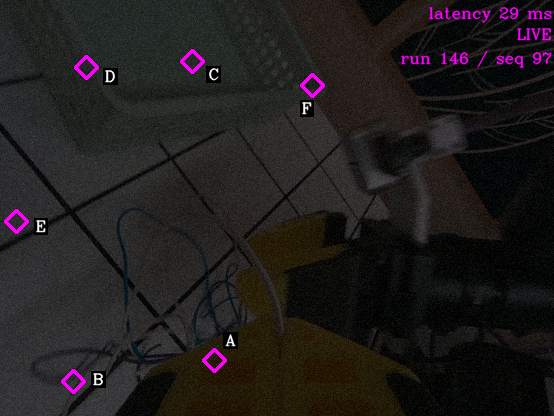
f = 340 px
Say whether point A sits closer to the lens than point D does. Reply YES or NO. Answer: YES
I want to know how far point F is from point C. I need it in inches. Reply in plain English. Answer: The estimated distance from point C to point F is 5.3 inches.
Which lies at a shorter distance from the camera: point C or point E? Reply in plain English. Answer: Between point C and point E, the one more in the foreground is point E.
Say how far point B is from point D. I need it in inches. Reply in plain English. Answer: The distance separating point B and point D is roughly 7.5 inches.
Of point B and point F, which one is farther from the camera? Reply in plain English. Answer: Of the two, point F and point B, the farther is point F.
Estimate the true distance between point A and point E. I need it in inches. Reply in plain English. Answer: The distance separating point A and point E is roughly 8.2 inches.
